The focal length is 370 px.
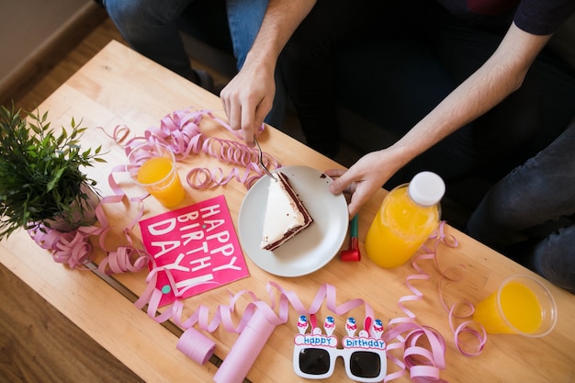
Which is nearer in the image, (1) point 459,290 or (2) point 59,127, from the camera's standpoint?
(1) point 459,290

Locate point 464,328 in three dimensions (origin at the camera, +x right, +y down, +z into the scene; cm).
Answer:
(41, 31, 84)

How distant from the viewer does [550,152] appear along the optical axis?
105cm

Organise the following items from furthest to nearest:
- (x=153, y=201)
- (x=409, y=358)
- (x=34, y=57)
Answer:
(x=34, y=57) > (x=153, y=201) > (x=409, y=358)

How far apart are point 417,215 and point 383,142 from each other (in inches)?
36.1

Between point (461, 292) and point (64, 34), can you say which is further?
point (64, 34)

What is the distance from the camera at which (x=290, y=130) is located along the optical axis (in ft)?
5.98

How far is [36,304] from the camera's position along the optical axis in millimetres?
1518

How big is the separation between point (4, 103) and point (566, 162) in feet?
8.25

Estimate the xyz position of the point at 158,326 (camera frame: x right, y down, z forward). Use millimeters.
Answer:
(-302, 316, 856)

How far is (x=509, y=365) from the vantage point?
31.8 inches

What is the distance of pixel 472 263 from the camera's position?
0.90 meters

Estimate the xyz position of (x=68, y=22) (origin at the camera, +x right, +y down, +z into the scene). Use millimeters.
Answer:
(-1240, -957, 2068)

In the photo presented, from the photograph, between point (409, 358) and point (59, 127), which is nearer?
point (409, 358)

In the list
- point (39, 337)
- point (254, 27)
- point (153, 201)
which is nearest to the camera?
point (153, 201)

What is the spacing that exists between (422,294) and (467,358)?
16cm

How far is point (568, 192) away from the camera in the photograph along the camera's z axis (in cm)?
103

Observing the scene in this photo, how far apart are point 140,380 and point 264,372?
849 mm

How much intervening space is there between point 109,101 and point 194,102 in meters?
0.26

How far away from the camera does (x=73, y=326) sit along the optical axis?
1472 millimetres

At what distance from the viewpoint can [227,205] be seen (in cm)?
99

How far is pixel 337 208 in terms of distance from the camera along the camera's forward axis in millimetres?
935

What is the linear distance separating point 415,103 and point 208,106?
72 cm
